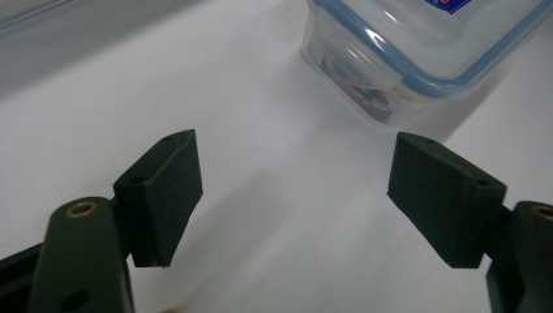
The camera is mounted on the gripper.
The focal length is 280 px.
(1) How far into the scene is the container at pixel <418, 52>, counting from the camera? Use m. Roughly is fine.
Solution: I'd say 0.12 m.
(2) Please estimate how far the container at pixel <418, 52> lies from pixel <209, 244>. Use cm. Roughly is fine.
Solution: roughly 12 cm
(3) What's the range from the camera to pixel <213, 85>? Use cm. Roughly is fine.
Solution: 16 cm or so.
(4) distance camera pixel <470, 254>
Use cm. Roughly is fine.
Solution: 8 cm, roughly.
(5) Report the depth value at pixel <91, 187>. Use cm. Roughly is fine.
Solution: Its depth is about 13 cm.
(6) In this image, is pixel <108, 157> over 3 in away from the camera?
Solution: Yep.
